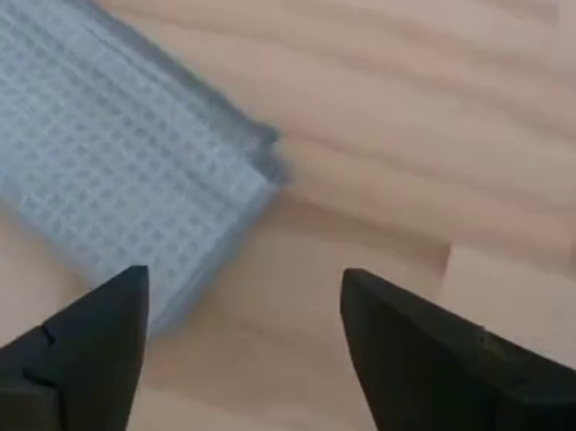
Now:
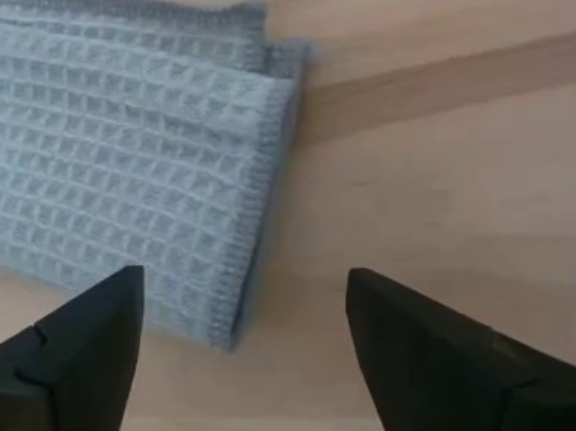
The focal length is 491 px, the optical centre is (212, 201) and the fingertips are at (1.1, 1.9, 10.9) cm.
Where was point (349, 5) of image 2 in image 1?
[322, 158]
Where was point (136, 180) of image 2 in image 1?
[149, 197]
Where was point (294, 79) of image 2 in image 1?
[275, 184]
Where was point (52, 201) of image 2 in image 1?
[78, 180]
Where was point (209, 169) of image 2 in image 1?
[203, 215]
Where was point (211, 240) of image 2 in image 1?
[185, 261]
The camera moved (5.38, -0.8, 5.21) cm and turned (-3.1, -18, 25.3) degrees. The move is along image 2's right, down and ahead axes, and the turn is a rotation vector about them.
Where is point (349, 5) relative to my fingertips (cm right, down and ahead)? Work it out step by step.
In image 1: (322, 158)
Lens distortion: small
Without the rotation = (322, 158) rotated by (3.1, 18, -25.3) degrees = (458, 39)
Shift in x = 458 − 349 = 109 px
Pixels from centre = 458 − 212 = 246 px
Depth = (focal length × move right − pixels from centre × move ahead) ÷ shift = (491 × 5.38 − 246 × 5.21) ÷ 109 = (2641.58 − 1281.66) ÷ 109 = 1359.92 ÷ 109 = 12.5 cm
Right of the camera = (x − centre x) × depth ÷ focal length = (349 − 212) × 12.5 ÷ 491 = 3.5 cm
Down from the camera = (y − centre y) × depth ÷ focal length = (5 − 201) × 12.5 ÷ 491 = -5.0 cm
Offset = (right, down, depth) − fingertips = (3.5, -5.0, 12.5) − (1.1, 1.9, 10.9) = (2.4, -6.9, 1.6) cm
Is that point where the fingertips would close? no
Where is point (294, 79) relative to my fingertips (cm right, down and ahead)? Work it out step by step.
In image 1: (275, 184)
Lens distortion: small
Without the rotation = (275, 184) rotated by (3.1, 18, -25.3) degrees = (418, 91)
Shift in x = 418 − 294 = 124 px
Pixels from centre = 418 − 212 = 206 px
Depth = (focal length × move right − pixels from centre × move ahead) ÷ shift = (491 × 5.38 − 206 × 5.21) ÷ 124 = (2641.58 − 1073.26) ÷ 124 = 1568.32 ÷ 124 = 12.6 cm
Right of the camera = (x − centre x) × depth ÷ focal length = (294 − 212) × 12.6 ÷ 491 = 2.1 cm
Down from the camera = (y − centre y) × depth ÷ focal length = (79 − 201) × 12.6 ÷ 491 = -3.1 cm
Offset = (right, down, depth) − fingertips = (2.1, -3.1, 12.6) − (1.1, 1.9, 10.9) = (1.0, -5.0, 1.7) cm
Is that point where the fingertips would close? no
